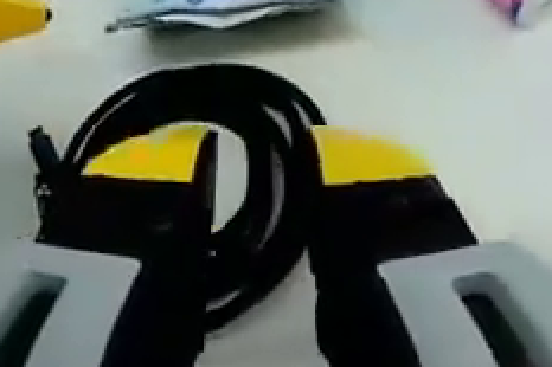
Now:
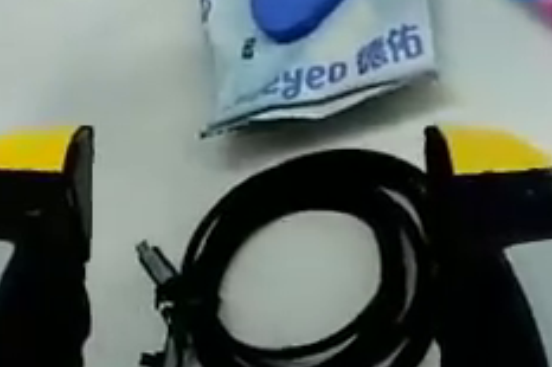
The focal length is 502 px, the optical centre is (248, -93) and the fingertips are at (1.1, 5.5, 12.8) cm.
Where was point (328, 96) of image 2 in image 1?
[231, 8]
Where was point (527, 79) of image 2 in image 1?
[436, 26]
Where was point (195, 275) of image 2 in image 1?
[73, 164]
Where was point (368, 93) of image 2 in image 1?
[269, 10]
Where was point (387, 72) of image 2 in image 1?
out of view
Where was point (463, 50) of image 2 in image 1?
out of view
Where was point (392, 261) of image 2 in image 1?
[259, 180]
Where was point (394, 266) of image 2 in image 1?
[261, 185]
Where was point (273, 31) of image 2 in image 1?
out of view
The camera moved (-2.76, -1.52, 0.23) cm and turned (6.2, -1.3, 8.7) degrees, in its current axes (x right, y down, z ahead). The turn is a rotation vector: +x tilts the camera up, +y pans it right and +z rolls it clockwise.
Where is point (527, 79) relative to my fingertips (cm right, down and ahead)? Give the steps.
In image 1: (436, 26)
Lens distortion: too large to triangulate
Estimated depth ≈ 16.4 cm
Right of the camera ≈ 10.7 cm
Down from the camera ≈ 6.6 cm
From the fingertips = (right, down, depth) - fingertips = (10.7, 6.6, 16.4) - (1.1, 5.5, 12.8) = (9.6, 1.1, 3.6) cm
Is that point where the fingertips would close? no
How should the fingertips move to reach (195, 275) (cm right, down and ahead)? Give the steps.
In image 1: (73, 164)
Lens distortion: too large to triangulate
Estimated depth ≈ 16.6 cm
Right of the camera ≈ -2.2 cm
Down from the camera ≈ 15.3 cm
From the fingertips = (right, down, depth) - fingertips = (-2.2, 15.3, 16.6) - (1.1, 5.5, 12.8) = (-3.3, 9.8, 3.8) cm
Is that point where the fingertips would close? no
